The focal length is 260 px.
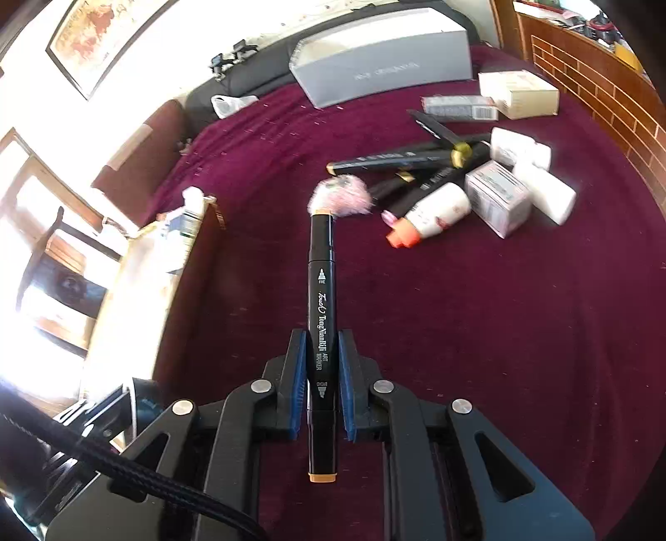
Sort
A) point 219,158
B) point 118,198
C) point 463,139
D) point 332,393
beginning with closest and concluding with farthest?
1. point 332,393
2. point 463,139
3. point 219,158
4. point 118,198

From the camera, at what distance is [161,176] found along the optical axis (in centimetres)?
129.4

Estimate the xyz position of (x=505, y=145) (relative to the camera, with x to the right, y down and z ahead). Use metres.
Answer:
(0.169, -0.117, 0.166)

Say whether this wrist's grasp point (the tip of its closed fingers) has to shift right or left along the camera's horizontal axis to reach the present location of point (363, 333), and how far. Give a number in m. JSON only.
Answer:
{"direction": "right", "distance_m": 0.029}

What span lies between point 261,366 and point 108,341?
0.314 meters

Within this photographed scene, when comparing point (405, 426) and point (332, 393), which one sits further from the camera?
point (332, 393)

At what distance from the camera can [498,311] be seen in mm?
141

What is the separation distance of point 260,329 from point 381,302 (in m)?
0.104

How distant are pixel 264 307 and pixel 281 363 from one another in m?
0.135

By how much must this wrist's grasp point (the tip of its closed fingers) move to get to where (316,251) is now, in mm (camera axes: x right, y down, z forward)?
(-3, -48, 5)

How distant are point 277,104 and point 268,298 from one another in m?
0.482

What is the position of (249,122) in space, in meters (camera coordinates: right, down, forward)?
(-0.161, -0.348, 0.499)

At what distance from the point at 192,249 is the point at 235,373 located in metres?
0.139

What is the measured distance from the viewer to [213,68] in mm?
1116

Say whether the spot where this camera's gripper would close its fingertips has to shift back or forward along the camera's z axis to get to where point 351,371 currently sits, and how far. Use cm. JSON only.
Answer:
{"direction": "back", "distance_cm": 4.0}

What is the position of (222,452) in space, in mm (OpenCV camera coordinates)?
(-24, 45, 49)

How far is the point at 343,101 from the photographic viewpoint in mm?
367

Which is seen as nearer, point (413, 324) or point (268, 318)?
point (413, 324)

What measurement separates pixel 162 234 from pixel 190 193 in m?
0.071

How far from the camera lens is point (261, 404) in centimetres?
7.3

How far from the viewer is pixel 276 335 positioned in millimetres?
206

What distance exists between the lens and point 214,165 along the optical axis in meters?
0.450

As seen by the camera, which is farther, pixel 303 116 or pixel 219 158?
pixel 219 158

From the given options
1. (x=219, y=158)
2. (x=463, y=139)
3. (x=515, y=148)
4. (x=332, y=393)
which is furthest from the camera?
(x=219, y=158)

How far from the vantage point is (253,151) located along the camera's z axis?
40.1 centimetres

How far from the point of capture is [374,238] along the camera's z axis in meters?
0.212

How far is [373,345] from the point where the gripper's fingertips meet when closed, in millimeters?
55
